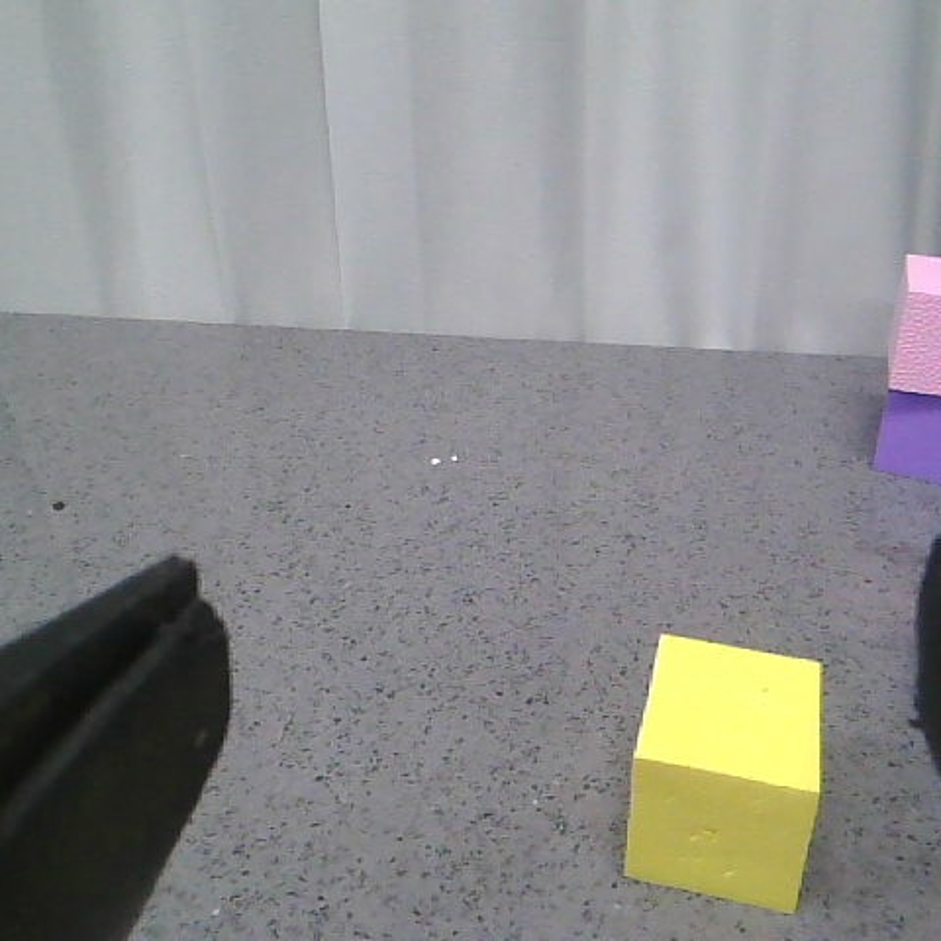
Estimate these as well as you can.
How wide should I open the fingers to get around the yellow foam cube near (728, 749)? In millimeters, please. 59 mm.
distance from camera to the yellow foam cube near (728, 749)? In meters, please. 0.316 m.
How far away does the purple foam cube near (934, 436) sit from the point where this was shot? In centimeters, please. 56.2 cm.
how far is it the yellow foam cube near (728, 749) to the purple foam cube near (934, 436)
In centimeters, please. 30.6 cm.
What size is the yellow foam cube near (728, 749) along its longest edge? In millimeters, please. 84 mm.
